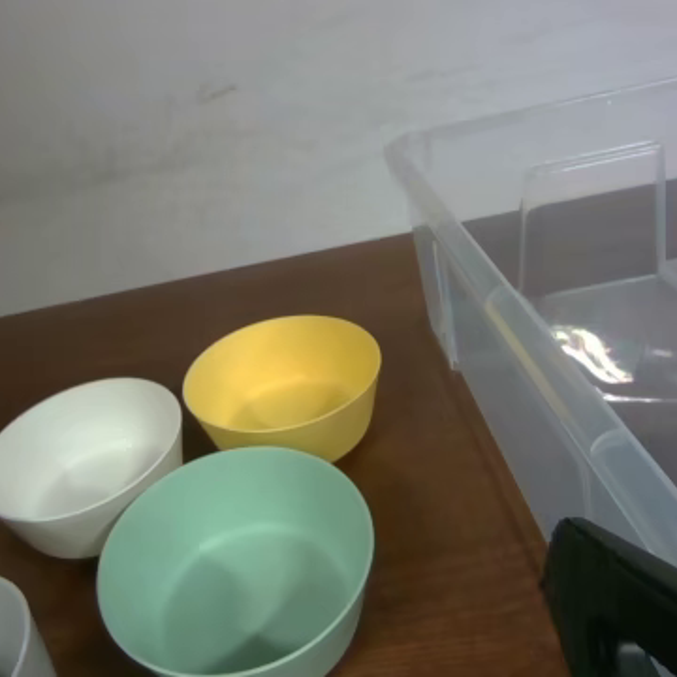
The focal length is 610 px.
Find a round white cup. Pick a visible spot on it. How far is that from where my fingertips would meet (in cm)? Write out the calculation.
Where the fingertips would meet: pixel (255, 555), depth ≈ 9.5 cm
Round white cup: pixel (85, 450), depth ≈ 39.3 cm
Ahead = object depth − fingertip depth = 39.3 − 9.5 = 29.8 cm
Right of the fingertips ≈ -11.3 cm
Down from the fingertips ≈ 3.8 cm
Total distance = √(ahead² + right² + down²) = √(29.8² + (-11.3)² + 3.8²) = 32.1 cm
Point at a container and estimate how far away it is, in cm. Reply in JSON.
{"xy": [638, 213], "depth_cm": 43.2}
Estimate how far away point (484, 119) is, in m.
0.40
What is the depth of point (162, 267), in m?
0.64
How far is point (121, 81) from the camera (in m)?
0.55
